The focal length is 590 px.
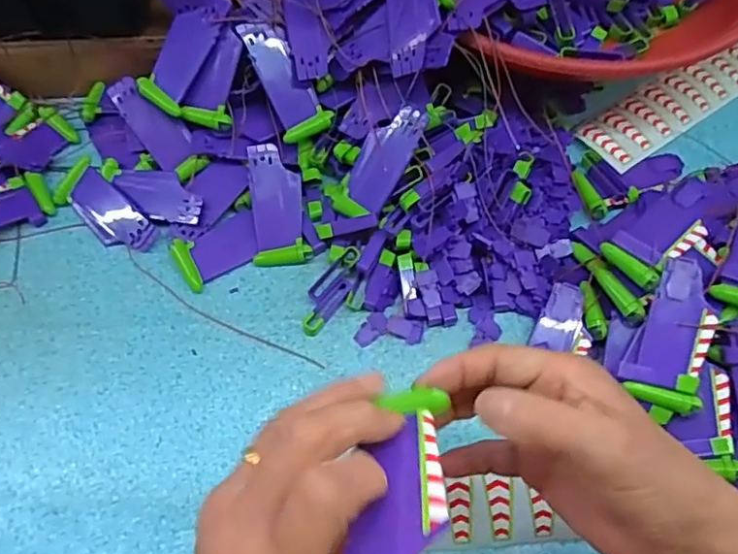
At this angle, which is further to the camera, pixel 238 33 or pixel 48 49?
pixel 48 49

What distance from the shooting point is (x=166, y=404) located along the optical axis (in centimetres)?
39.1

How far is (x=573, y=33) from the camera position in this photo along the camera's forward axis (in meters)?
0.416

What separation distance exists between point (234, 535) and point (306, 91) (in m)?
0.324

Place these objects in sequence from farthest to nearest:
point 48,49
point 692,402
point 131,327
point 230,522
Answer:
1. point 48,49
2. point 131,327
3. point 692,402
4. point 230,522

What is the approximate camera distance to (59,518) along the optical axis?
36.2 centimetres

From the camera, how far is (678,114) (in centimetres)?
47.8

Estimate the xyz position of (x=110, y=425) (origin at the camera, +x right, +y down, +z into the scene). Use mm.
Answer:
(-170, 97, 385)

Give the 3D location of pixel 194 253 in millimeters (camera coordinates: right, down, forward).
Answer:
(-127, -17, 428)

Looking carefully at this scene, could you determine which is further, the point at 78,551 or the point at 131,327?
the point at 131,327

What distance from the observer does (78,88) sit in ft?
1.568

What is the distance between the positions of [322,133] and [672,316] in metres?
0.271

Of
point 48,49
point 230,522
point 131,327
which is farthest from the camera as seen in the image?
point 48,49

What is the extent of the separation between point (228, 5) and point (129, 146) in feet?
0.432

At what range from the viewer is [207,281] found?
1.393 feet

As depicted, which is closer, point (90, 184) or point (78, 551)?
point (78, 551)

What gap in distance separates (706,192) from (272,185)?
0.301 m

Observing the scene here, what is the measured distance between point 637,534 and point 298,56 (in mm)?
360

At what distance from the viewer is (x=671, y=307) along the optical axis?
360 millimetres

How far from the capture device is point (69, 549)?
0.354 meters

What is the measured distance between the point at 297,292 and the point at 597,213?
0.233 metres

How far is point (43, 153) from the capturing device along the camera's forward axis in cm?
46.3

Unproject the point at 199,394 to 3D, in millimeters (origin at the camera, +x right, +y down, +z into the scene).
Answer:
(-114, 79, 394)
